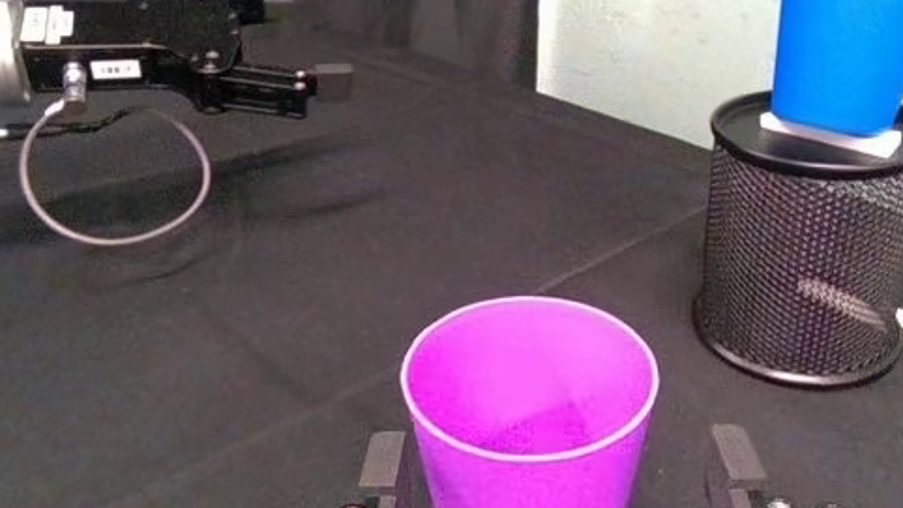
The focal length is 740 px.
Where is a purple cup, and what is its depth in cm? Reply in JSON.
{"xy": [531, 390], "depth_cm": 22.2}
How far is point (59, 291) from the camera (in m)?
0.367
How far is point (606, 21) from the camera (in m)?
0.954
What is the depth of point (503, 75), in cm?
100.1
